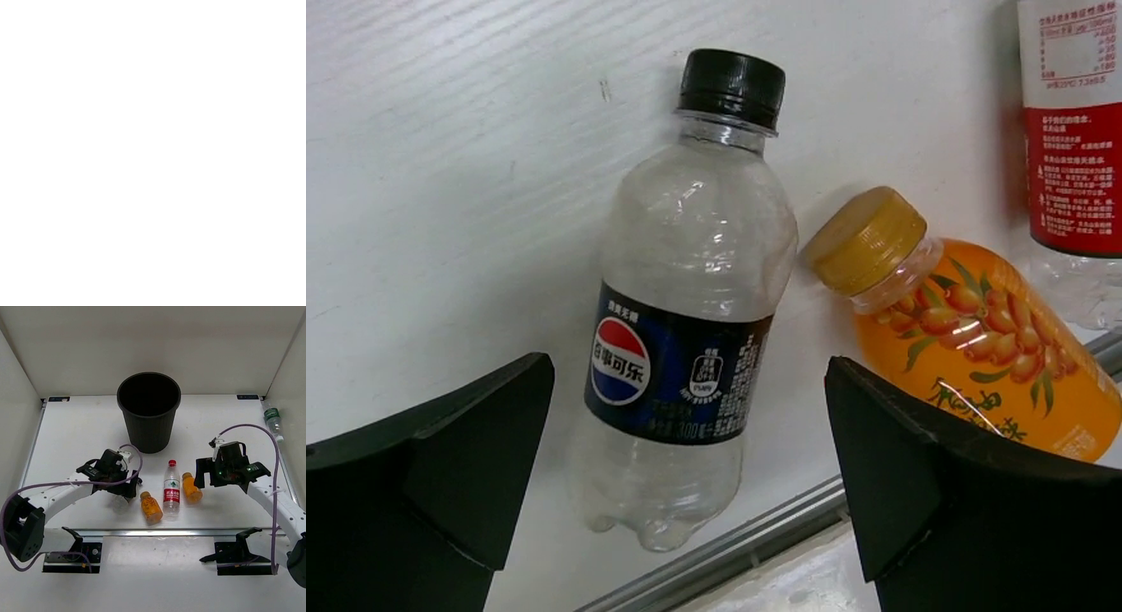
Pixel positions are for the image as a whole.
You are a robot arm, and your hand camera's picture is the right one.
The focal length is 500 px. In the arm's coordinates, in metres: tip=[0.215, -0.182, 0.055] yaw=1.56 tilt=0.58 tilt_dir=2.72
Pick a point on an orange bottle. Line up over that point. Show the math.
Orange bottle: at (956, 332)
Spot straight below the gripper: (686, 367)
Offset right in the image ≈ 0.085 m
Offset up in the image ≈ 0.007 m
Image right, in the arm's axes = (cos(yaw), sin(yaw)) = (cos(1.56), sin(1.56)) = (0.011, 1.000)
Image up, in the arm's axes = (-sin(yaw), cos(yaw)) = (-1.000, 0.011)
Move = offset right × image right + offset up × image up = 0.085 × (0.011, 1.000) + 0.007 × (-1.000, 0.011) = (-0.006, 0.085) m
Goal = tip + move = (0.215, -0.182) + (-0.006, 0.085) = (0.209, -0.097) m
Distance to move = √((-0.006)² + 0.085²) = 0.085 m
Lined up before the move (within 0.02 m)? 0.085 ≥ 0.02, so no
